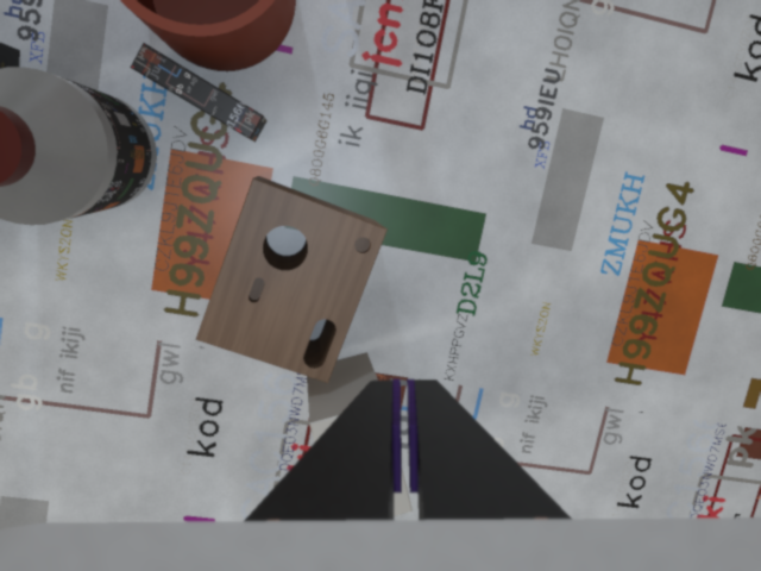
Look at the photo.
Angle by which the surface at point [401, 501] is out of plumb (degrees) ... 89
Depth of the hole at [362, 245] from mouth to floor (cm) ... 0.5
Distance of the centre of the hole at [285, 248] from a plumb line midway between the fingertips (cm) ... 3.3
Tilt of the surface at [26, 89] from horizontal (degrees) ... 56
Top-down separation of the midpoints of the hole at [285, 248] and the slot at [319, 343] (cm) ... 5.4
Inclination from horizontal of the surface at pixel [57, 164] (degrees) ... 56
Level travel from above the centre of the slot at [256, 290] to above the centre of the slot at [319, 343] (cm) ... 4.4
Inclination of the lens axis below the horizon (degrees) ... 77
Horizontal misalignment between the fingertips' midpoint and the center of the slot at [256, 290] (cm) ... 4.6
